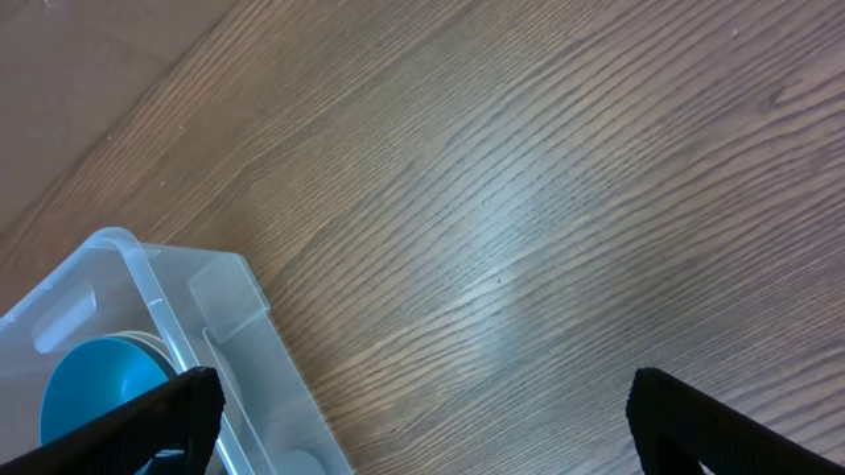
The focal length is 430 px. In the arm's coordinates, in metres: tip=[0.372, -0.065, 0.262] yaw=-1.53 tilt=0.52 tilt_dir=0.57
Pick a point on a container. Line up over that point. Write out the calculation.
Container: pixel (177, 292)
Where the gripper would land: (512, 281)
Error right in the picture ≈ -0.245 m
Error up in the picture ≈ -0.007 m
Picture right, in the arm's axes = (cos(yaw), sin(yaw)) = (cos(-1.53), sin(-1.53)) = (0.041, -0.999)
Picture up, in the arm's axes = (-sin(yaw), cos(yaw)) = (0.999, 0.041)
Move = error right · picture right + error up · picture up = -0.245 · (0.041, -0.999) + (-0.007) · (0.999, 0.041) = (-0.017, 0.244) m
Target = tip + move = (0.372, -0.065) + (-0.017, 0.244) = (0.355, 0.179) m
Distance to move = √((-0.017)² + 0.244²) = 0.245 m
Lined up already (within 0.02 m)? 0.245 ≥ 0.02, so no
